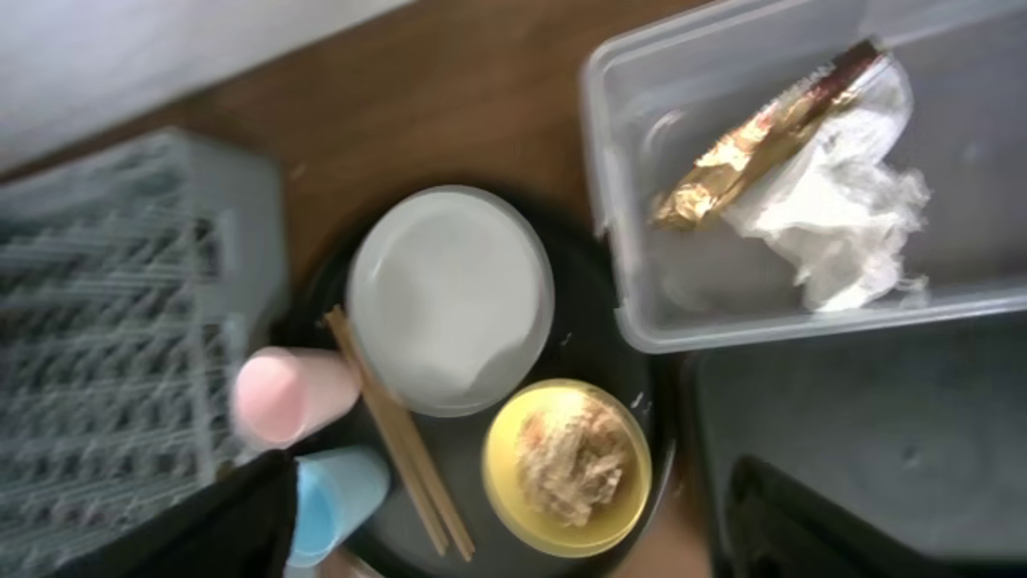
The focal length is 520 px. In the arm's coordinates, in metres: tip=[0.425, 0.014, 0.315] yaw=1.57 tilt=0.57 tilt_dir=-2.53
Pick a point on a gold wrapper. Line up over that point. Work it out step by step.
Gold wrapper: at (767, 138)
Going straight down, the gripper lands at: (656, 349)
Gap right in the image: about 0.074 m
Gap up in the image: about 0.143 m
Image right, in the arm's axes = (cos(yaw), sin(yaw)) = (cos(1.57), sin(1.57)) = (0.001, 1.000)
Image up, in the arm's axes = (-sin(yaw), cos(yaw)) = (-1.000, 0.001)
Move = gap right * image right + gap up * image up = 0.074 * (0.001, 1.000) + 0.143 * (-1.000, 0.001) = (-0.143, 0.074) m
Goal = tip + move = (0.425, 0.014) + (-0.143, 0.074) = (0.282, 0.088) m
Length of the move = sqrt((-0.143)^2 + 0.074^2) = 0.161 m
Lined up already (within 0.02 m)? 0.161 >= 0.02, so no
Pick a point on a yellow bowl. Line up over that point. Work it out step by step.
Yellow bowl: at (554, 538)
Going straight down, the gripper lands at: (656, 349)
Gap right in the image: about -0.071 m
Gap up in the image: about -0.140 m
Image right, in the arm's axes = (cos(yaw), sin(yaw)) = (cos(1.57), sin(1.57)) = (0.001, 1.000)
Image up, in the arm's axes = (-sin(yaw), cos(yaw)) = (-1.000, 0.001)
Move = gap right * image right + gap up * image up = -0.071 * (0.001, 1.000) + (-0.140) * (-1.000, 0.001) = (0.140, -0.071) m
Goal = tip + move = (0.425, 0.014) + (0.140, -0.071) = (0.565, -0.057) m
Length of the move = sqrt(0.140^2 + (-0.071)^2) = 0.157 m
Lined up already (within 0.02 m)? 0.157 >= 0.02, so no
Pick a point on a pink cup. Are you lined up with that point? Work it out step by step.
Pink cup: at (297, 384)
Going straight down, the gripper lands at: (656, 349)
Gap right in the image: about -0.274 m
Gap up in the image: about -0.034 m
Image right, in the arm's axes = (cos(yaw), sin(yaw)) = (cos(1.57), sin(1.57)) = (0.001, 1.000)
Image up, in the arm's axes = (-sin(yaw), cos(yaw)) = (-1.000, 0.001)
Move = gap right * image right + gap up * image up = -0.274 * (0.001, 1.000) + (-0.034) * (-1.000, 0.001) = (0.034, -0.274) m
Goal = tip + move = (0.425, 0.014) + (0.034, -0.274) = (0.459, -0.260) m
Length of the move = sqrt(0.034^2 + (-0.274)^2) = 0.276 m
Lined up (within 0.02 m)? 0.276 >= 0.02, so no
